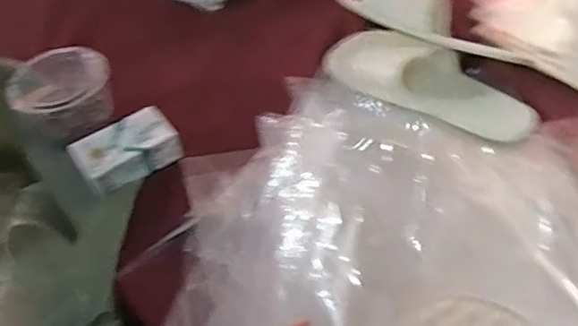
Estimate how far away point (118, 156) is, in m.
0.678
